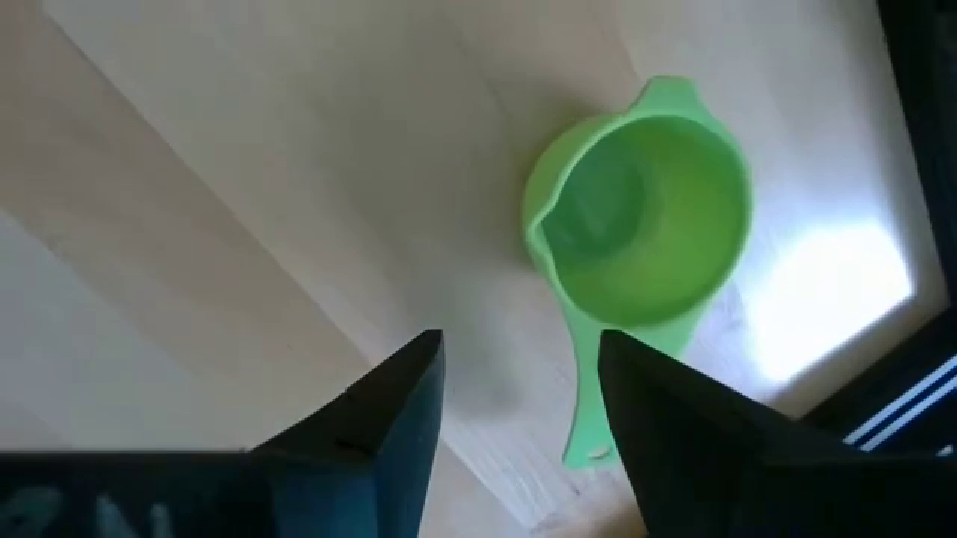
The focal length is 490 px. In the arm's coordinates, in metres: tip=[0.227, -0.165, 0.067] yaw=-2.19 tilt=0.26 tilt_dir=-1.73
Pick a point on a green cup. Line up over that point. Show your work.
Green cup: pixel (636, 211)
Spot straight below the gripper: (465, 276)
Gap right in the picture ≈ 0.057 m
Gap up in the picture ≈ 0.023 m
Picture right, in the arm's axes = (cos(yaw), sin(yaw)) = (cos(-2.19), sin(-2.19)) = (-0.580, -0.814)
Picture up, in the arm's axes = (-sin(yaw), cos(yaw)) = (0.814, -0.580)
Move = gap right × picture right + gap up × picture up = 0.057 × (-0.580, -0.814) + 0.023 × (0.814, -0.580) = (-0.014, -0.060) m
Goal = tip + move = (0.227, -0.165) + (-0.014, -0.060) = (0.213, -0.225) m
Distance to move = √((-0.014)² + (-0.060)²) = 0.062 m
Lined up before the move (within 0.02 m)? 0.062 ≥ 0.02, so no
